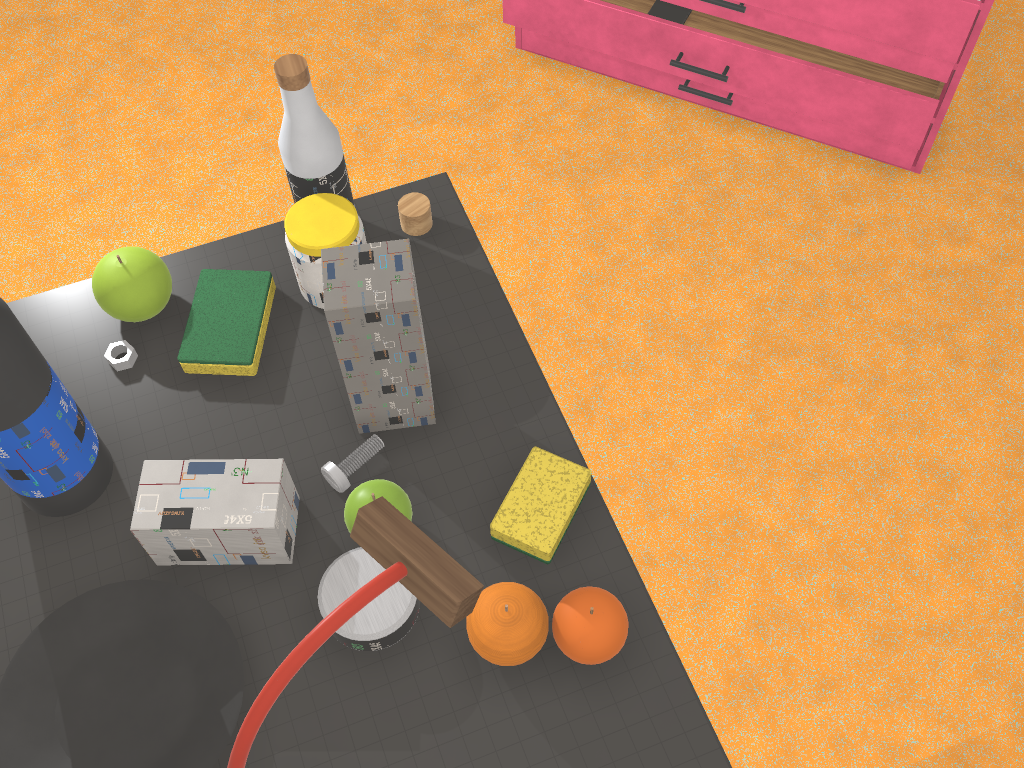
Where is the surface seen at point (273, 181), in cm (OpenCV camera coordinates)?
(-46.9, -39.8, 213.5)

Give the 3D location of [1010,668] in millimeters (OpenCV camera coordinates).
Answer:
(731, 417, 1594)

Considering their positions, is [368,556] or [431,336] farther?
[431,336]

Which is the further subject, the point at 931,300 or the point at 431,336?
the point at 931,300

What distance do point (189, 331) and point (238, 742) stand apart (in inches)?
21.34

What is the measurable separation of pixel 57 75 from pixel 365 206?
144.8cm

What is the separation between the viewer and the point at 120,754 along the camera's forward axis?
0.88 meters

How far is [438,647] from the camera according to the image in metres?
0.93

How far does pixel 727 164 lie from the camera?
213.4 centimetres

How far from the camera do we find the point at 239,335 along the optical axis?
1076 mm

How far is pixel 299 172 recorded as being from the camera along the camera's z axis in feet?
3.47

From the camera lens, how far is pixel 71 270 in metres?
2.03

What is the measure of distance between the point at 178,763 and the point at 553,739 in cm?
30.2

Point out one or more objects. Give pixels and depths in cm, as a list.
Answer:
- bottle (308, 136): 102.9 cm
- sponge (227, 322): 108.4 cm

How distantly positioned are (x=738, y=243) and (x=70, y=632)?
56.67 inches

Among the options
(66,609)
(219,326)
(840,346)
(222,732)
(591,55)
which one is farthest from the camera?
(591,55)

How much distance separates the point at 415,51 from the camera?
232.5 cm

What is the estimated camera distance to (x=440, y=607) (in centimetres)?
65.6
